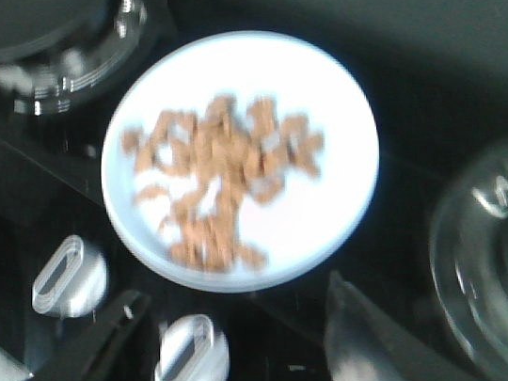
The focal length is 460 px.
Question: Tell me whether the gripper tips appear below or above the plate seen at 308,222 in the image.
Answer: The gripper tips appear below the plate seen at 308,222 in the image.

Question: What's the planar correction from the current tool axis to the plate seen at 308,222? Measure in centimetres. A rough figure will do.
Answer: To line the gripper up with the plate seen at 308,222 in its own frame, it should move 5 cm right and 5 cm down.

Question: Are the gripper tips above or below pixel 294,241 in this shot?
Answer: The gripper tips appear below pixel 294,241 in the shot.

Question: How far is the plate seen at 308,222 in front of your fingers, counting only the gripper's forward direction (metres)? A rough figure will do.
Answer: The forward offset of the plate seen at 308,222 from the gripper's fingertips along the gripper's axis is 0.18 m.

